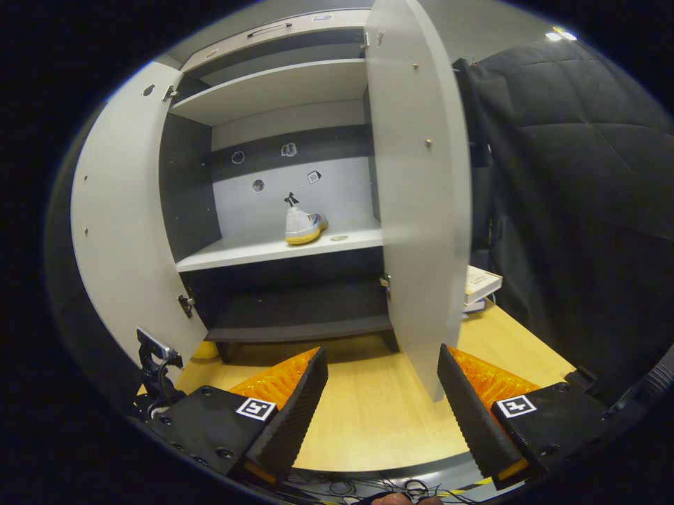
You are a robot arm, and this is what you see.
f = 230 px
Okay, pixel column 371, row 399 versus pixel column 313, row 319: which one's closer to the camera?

Pixel column 371, row 399.

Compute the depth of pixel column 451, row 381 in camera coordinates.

Approximately 9.3 cm.

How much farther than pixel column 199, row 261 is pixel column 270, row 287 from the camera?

Approximately 21.5 cm.

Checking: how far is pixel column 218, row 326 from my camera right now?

Approximately 46.1 cm.

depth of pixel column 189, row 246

Approximately 48.6 cm.

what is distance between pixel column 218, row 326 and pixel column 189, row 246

Approximately 23.3 cm.

